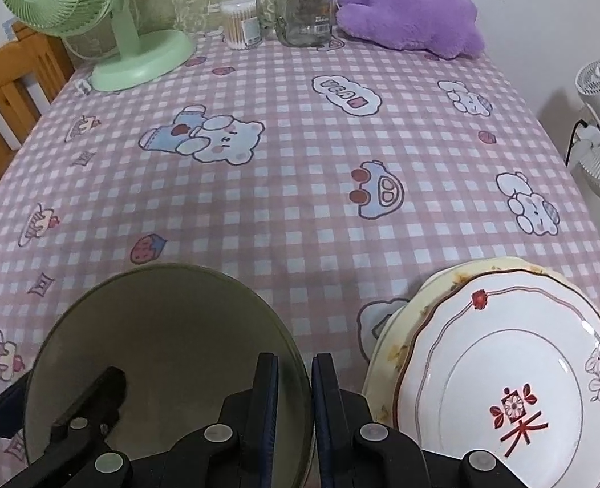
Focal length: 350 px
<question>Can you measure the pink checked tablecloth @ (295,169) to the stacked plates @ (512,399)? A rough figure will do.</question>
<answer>about 25 cm</answer>
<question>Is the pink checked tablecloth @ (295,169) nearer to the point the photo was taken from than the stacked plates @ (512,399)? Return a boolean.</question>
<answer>false</answer>
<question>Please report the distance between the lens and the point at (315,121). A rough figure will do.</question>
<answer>about 35 cm</answer>
